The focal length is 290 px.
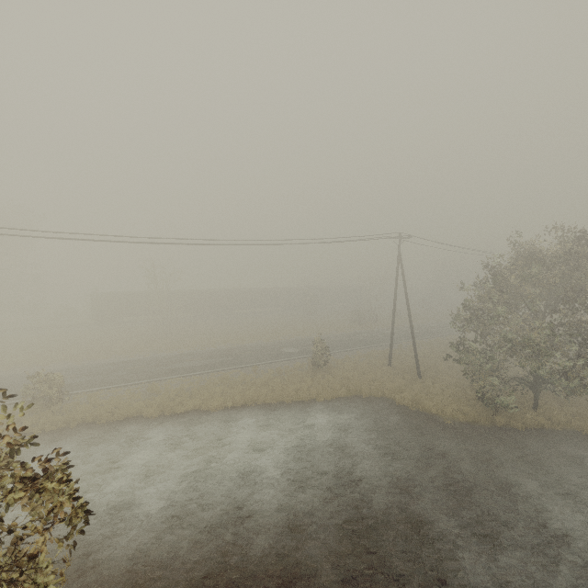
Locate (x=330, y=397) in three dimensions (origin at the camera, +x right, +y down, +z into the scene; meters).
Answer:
(2.57, 7.33, 20.86)

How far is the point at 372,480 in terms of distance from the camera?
42.9 ft

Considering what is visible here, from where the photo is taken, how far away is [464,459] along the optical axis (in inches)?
570

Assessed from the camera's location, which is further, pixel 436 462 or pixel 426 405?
pixel 426 405

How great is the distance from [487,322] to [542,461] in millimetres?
8036

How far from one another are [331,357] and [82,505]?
26.0m

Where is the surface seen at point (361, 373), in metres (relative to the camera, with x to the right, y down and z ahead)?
(5.96, 7.02, 25.95)

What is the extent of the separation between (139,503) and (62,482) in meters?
8.89

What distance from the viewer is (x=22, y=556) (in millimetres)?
4270

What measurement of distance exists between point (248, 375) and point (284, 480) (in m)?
12.7

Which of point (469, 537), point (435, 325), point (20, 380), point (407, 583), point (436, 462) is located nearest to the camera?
point (407, 583)

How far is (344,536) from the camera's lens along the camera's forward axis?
10.3m

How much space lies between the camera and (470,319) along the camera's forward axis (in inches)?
722

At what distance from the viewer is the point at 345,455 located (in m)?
14.9

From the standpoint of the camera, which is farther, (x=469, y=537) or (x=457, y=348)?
(x=457, y=348)

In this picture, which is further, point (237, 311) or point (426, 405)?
point (237, 311)

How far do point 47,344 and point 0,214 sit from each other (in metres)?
24.0

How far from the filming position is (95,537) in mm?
10258

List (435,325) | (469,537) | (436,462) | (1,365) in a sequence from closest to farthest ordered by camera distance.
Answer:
(469,537)
(436,462)
(1,365)
(435,325)

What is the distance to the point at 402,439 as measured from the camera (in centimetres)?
1619

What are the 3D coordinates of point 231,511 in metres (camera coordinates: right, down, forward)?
(-2.40, 8.42, 11.40)

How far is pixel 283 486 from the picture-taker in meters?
12.7
